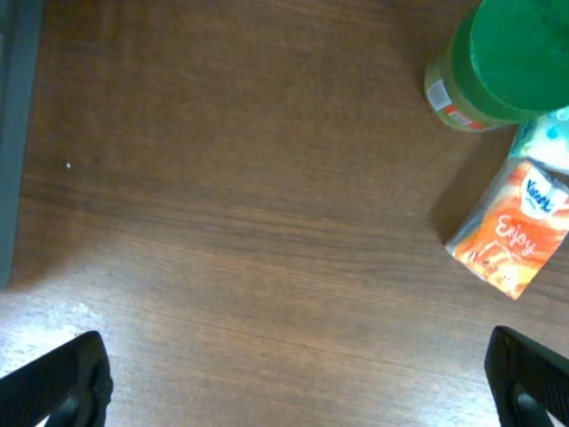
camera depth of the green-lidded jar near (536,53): 17.2 cm
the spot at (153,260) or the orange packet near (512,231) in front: the orange packet near (512,231)
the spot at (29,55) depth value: 27.3 cm
